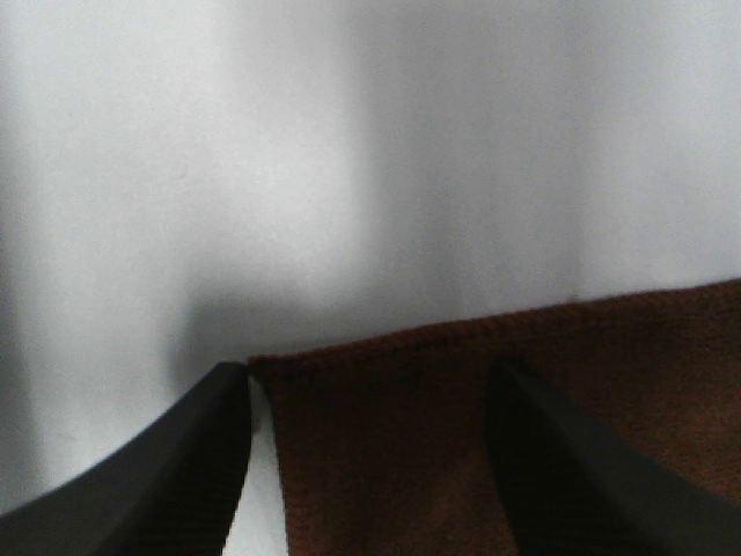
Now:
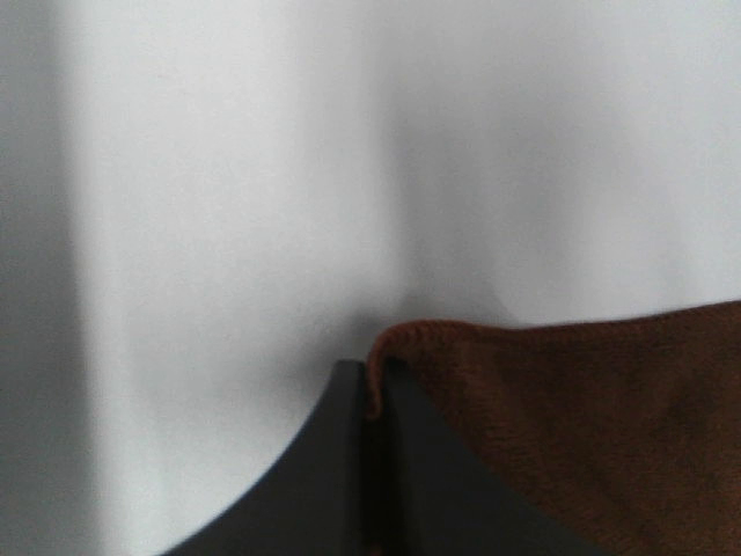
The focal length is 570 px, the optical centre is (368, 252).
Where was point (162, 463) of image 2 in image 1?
[95, 336]
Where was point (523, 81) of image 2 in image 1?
out of view
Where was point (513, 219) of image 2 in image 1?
[556, 24]
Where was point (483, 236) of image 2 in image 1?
[514, 49]
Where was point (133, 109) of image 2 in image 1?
out of view
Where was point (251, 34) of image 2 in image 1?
out of view
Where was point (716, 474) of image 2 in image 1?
out of view
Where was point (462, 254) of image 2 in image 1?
[484, 73]
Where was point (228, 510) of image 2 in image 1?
on the gripper
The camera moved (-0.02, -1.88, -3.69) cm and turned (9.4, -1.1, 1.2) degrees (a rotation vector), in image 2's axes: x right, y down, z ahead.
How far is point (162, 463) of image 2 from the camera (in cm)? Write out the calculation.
Same point in image 1: (95, 336)
Lens distortion: small
With the camera's turn undone = (95, 336) rotated by (-9.4, 1.1, -1.2) degrees = (101, 439)
Shift in x = 101 - 162 = -61 px
Pixels from centre = 101 - 368 = -267 px
Depth = (focal length * move right - pixels from centre * move ahead) / shift = (570 * (-0.02) - (-267) * (-3.69)) / (-61) = (-11.4 - 985.23) / (-61) = -996.63 / (-61) = 16.3 cm
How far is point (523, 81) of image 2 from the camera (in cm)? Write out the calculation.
Same point in image 1: out of view, so can't triangulate
Depth ~ 16.2 cm
